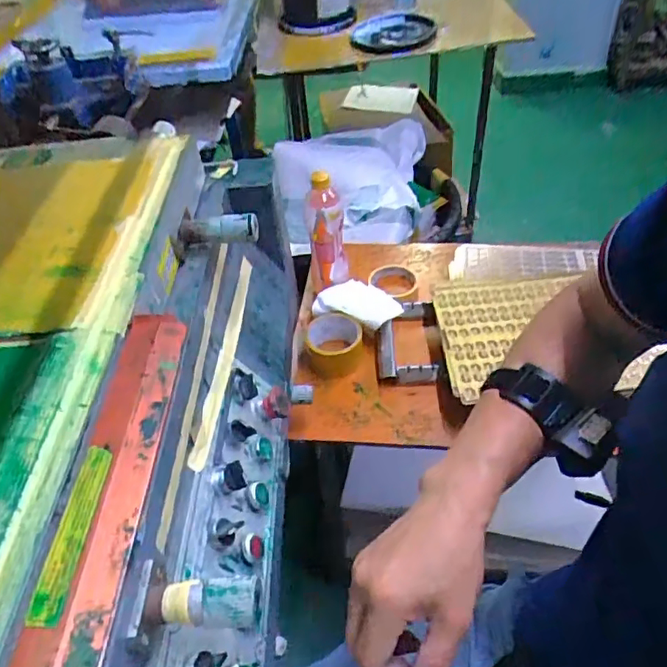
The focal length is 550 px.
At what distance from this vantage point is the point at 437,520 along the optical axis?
1.264 ft

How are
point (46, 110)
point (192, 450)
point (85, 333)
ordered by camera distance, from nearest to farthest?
point (85, 333)
point (192, 450)
point (46, 110)

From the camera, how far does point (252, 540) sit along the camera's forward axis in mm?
552

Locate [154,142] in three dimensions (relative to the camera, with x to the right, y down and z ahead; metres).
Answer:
(-0.241, -0.257, 0.742)

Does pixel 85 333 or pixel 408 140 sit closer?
pixel 85 333

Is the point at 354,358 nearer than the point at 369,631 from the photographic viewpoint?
No

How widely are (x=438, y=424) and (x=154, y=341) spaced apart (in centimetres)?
45.2

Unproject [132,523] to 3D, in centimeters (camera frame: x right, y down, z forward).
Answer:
(-13.7, 13.0, 37.7)

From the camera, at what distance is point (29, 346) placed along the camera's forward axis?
1.623ft

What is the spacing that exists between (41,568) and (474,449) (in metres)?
0.30

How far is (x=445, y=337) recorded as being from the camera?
0.84 meters

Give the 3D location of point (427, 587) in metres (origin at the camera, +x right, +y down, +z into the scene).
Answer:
(0.060, 0.162, 0.354)

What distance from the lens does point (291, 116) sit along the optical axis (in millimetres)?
2042

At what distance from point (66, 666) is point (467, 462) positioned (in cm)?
28.3

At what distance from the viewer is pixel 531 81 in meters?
2.35

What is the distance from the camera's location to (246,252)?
31.38 inches

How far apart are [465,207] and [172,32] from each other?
40.15 inches

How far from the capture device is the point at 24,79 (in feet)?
4.25

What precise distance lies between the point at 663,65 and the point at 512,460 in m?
2.56

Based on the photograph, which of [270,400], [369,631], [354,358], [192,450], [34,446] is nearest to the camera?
[369,631]

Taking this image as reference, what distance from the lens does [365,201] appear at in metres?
1.20

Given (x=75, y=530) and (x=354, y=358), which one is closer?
(x=75, y=530)

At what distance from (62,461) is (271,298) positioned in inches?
19.11
